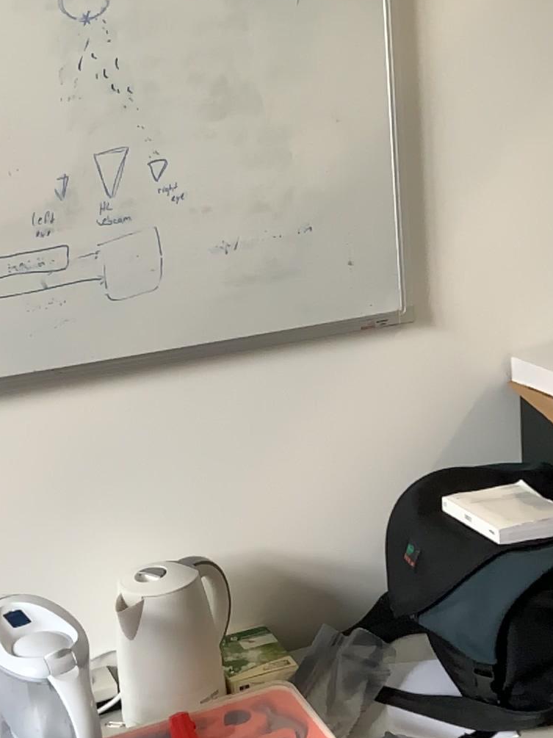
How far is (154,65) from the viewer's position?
4.82ft

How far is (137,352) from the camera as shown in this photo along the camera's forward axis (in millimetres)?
1546

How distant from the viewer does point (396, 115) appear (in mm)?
1613

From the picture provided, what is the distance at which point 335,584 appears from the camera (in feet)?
5.73

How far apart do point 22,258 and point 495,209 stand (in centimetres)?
69

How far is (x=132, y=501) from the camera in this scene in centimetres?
160

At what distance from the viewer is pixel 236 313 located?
1.58 meters

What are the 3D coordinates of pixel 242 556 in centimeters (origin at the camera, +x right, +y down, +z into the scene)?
(-5, 27, 168)

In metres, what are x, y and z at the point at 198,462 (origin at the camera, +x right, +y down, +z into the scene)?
(-0.11, 0.13, 1.63)

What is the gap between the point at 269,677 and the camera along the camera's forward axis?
1564 millimetres

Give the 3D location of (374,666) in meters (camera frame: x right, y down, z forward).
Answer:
(0.14, 0.42, 1.63)

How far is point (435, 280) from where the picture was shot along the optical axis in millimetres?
1688

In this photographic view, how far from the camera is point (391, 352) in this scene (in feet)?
5.55
